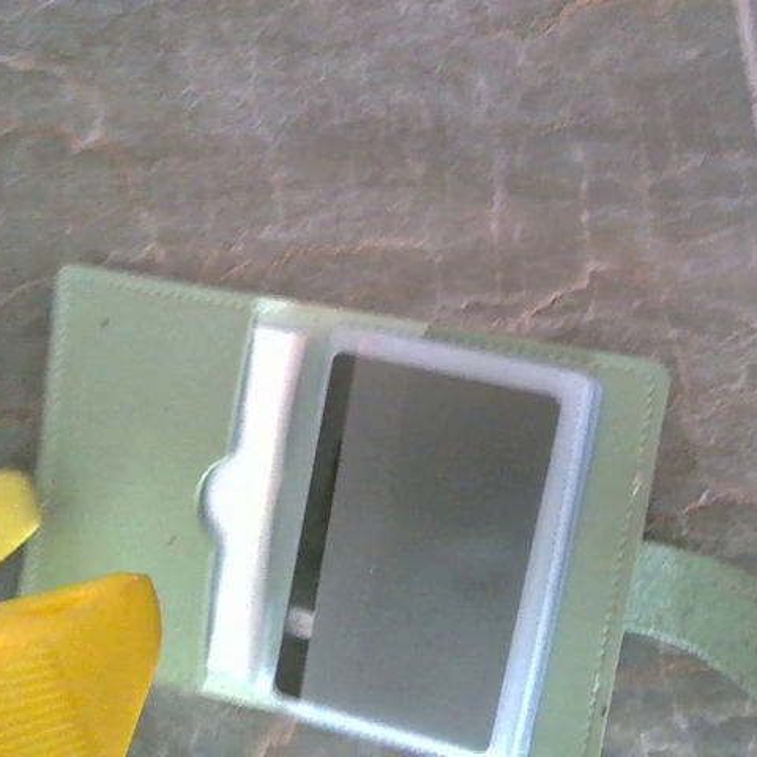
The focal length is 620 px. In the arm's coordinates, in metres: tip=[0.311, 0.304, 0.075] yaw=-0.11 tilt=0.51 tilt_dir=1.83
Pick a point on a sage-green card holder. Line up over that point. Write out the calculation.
Sage-green card holder: at (377, 513)
Spot straight below the gripper: (510, 530)
Error right in the picture ≈ -0.030 m
Error up in the picture ≈ 0.003 m
Picture right, in the arm's axes = (cos(yaw), sin(yaw)) = (cos(-0.11), sin(-0.11)) = (0.994, -0.110)
Picture up, in the arm's axes = (-sin(yaw), cos(yaw)) = (0.110, 0.994)
Move = error right · picture right + error up · picture up = -0.030 · (0.994, -0.110) + 0.003 · (0.110, 0.994) = (-0.029, 0.006) m
Goal = tip + move = (0.311, 0.304) + (-0.029, 0.006) = (0.282, 0.310) m
Length of the move = √((-0.029)² + 0.006²) = 0.030 m
Lined up before the move (within 0.02 m)? 0.030 ≥ 0.02, so no
